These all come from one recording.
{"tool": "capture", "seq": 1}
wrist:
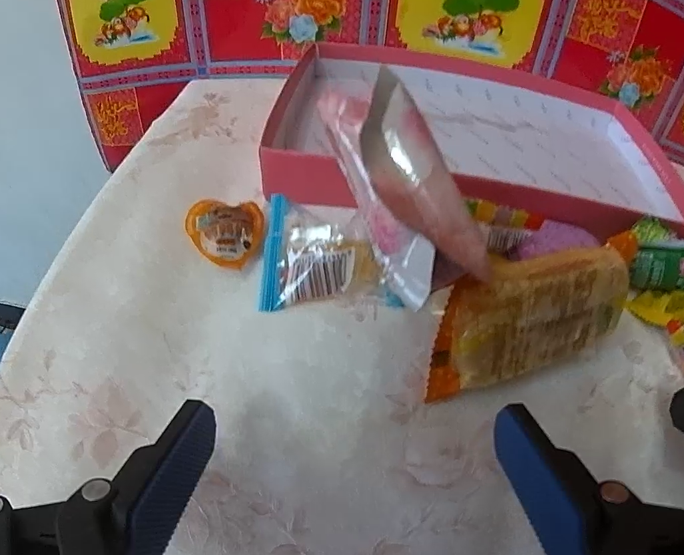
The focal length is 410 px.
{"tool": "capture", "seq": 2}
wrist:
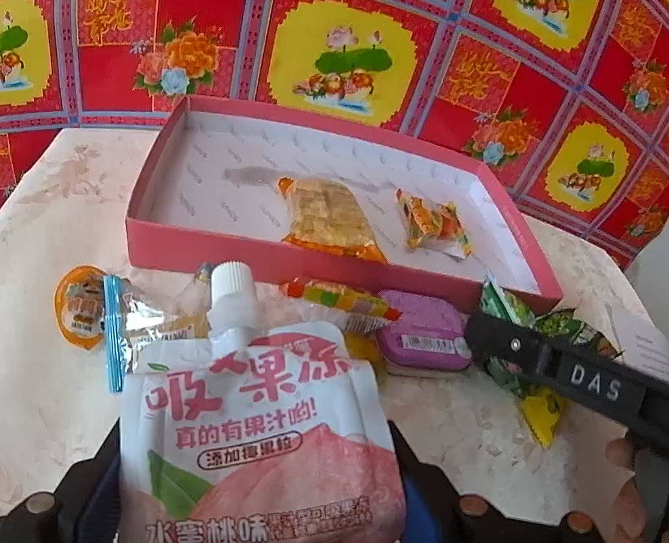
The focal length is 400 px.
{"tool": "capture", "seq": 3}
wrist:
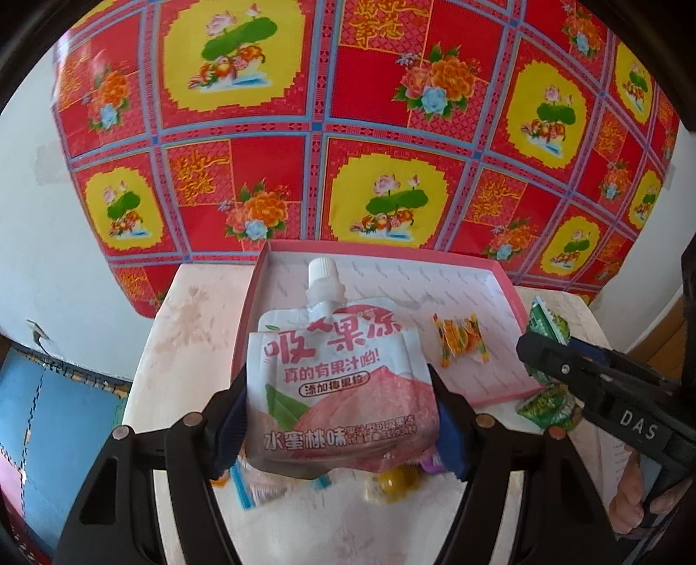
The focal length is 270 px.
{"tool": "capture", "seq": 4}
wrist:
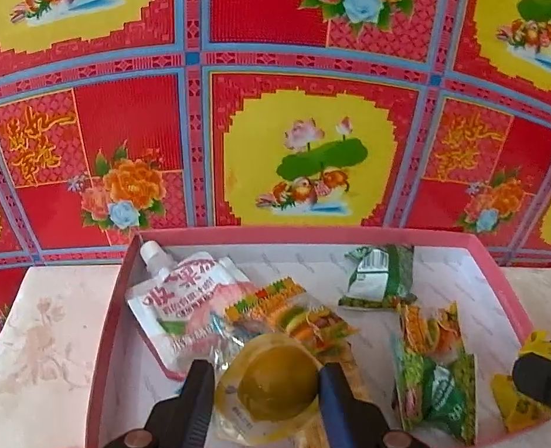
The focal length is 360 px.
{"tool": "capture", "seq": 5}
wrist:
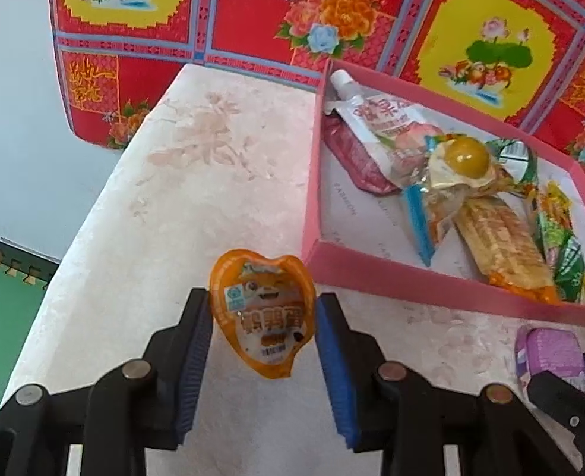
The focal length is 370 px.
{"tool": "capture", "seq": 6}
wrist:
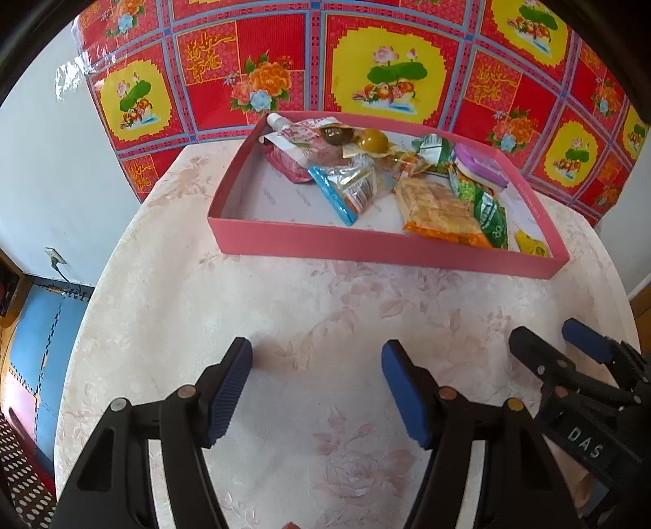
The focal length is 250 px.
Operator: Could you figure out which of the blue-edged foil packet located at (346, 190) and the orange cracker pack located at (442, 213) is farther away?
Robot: The blue-edged foil packet
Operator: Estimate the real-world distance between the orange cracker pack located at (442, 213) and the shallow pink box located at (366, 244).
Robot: 5.0 cm
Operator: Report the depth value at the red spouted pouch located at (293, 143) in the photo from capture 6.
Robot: 17.9 cm
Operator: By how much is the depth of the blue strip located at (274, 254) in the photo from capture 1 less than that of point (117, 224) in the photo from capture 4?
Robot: 7.6 cm
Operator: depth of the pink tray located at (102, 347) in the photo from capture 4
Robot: 17.2 cm
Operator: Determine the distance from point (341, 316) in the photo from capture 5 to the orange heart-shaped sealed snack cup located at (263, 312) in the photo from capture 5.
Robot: 2.7 cm
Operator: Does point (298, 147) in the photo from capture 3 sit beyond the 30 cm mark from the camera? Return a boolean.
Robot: False
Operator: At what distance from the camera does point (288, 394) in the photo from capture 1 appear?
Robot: 14.5 cm
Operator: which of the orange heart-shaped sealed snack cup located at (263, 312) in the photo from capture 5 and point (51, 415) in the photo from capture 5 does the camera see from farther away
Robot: The orange heart-shaped sealed snack cup located at (263, 312) in the photo from capture 5
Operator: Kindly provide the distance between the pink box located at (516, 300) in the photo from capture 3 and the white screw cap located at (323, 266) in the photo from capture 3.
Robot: 24.2 cm
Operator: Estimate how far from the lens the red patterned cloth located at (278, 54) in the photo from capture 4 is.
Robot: 18.9 cm
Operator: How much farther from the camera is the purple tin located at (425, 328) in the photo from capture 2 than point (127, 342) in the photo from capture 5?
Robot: 6.8 cm
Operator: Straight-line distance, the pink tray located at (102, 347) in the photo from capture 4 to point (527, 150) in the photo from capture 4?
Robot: 33.1 cm
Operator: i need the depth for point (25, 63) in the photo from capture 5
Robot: 26.5 cm
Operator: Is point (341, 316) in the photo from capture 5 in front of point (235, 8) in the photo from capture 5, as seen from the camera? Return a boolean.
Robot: True
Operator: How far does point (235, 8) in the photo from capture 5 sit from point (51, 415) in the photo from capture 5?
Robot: 26.2 cm
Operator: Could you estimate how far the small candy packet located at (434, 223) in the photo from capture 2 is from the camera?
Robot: 26.5 cm
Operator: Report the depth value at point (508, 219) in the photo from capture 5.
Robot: 19.7 cm
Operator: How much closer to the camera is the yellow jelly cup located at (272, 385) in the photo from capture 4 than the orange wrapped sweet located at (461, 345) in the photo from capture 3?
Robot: 10.5 cm
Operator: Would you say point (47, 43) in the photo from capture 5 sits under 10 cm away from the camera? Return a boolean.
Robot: False
